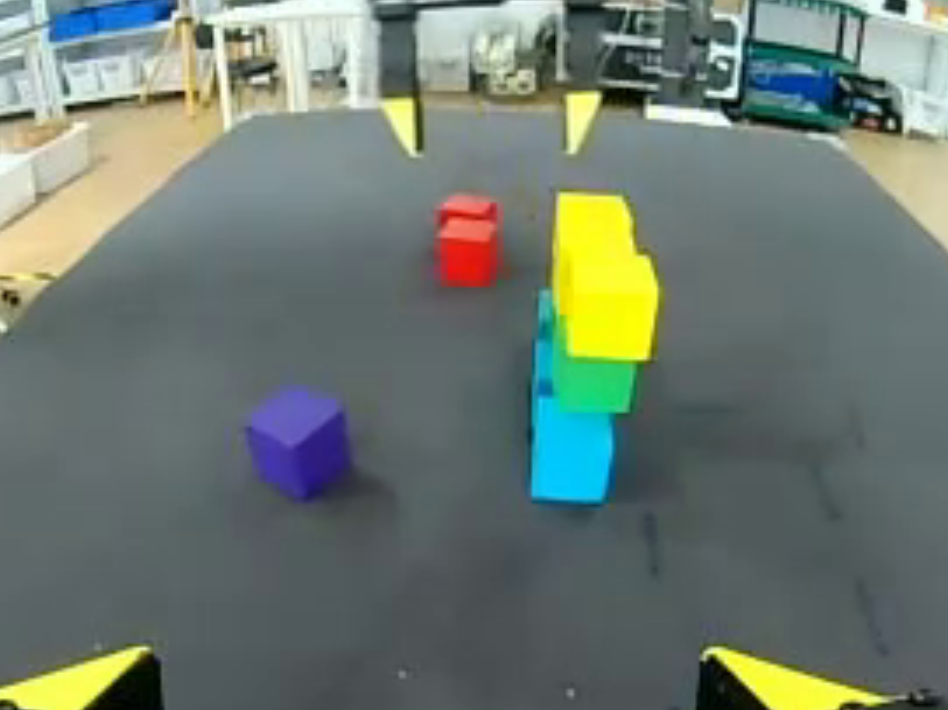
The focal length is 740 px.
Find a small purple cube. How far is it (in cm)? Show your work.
Location: (299, 428)
Endpoints: (297, 389), (297, 498)
Size in pixels = 498 − 389 = 109 px
Real size ≈ 4.4 cm
Distance from the camera = focal length × real size / size in pixels = 740 × 4.4 / 109 = 29.9 cm
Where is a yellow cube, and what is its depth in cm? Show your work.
Location: (610, 313)
Endpoints: (606, 356), (613, 252)
Size in pixels = √((613 − 606)² + (356 − 252)²) = 104 px
Real size ≈ 3.9 cm
Distance from the camera = focal length × real size / size in pixels = 740 × 3.9 / 104 = 27.8 cm
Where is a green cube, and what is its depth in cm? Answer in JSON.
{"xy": [585, 382], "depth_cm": 27.2}
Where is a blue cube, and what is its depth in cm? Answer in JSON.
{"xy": [568, 459], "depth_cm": 28.5}
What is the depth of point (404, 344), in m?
0.390
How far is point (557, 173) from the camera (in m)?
0.605
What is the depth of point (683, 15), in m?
2.317
